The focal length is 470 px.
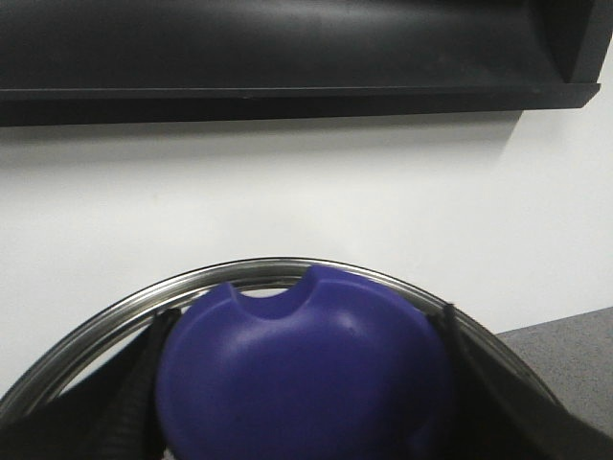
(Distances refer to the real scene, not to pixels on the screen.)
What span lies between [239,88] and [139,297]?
17.7cm

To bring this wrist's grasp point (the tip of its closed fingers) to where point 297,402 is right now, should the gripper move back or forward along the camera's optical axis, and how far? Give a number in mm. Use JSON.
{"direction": "back", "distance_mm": 20}

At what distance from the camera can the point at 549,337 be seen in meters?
0.609

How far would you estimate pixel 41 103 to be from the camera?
269mm

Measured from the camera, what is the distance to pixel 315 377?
99mm

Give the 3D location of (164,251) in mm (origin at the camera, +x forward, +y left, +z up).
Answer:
(404, 122, -35)

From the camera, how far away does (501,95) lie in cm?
39.4

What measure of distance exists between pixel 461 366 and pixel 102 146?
0.325 meters

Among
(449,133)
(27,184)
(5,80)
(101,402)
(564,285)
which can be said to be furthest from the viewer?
(564,285)

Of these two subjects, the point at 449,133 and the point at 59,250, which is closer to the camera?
the point at 59,250

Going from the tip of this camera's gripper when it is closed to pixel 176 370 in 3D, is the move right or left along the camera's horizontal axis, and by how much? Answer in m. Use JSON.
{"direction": "left", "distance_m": 0.025}

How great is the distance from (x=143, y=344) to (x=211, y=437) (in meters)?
0.022

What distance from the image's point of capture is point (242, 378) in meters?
0.096

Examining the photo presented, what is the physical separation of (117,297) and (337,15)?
0.956 ft

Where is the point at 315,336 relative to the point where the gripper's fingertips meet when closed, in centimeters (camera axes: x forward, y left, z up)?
(-1.4, -0.2, 0.6)

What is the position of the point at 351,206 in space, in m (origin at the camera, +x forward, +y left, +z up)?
(0.460, -0.044, 0.004)

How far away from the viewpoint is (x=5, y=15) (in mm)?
276

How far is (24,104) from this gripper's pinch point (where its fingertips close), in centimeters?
23.7

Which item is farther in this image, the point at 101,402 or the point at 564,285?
the point at 564,285

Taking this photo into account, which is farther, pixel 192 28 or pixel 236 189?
pixel 236 189

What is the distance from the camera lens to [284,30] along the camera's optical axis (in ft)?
1.118

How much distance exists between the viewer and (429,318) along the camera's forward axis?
0.388 feet

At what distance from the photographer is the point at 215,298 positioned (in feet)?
0.337

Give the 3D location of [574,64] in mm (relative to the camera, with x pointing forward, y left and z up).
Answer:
(415, -232, 127)

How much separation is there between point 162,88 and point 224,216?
0.141 m

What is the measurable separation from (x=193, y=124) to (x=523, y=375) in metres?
0.292

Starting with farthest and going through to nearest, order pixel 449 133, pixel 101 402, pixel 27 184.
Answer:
1. pixel 449 133
2. pixel 27 184
3. pixel 101 402
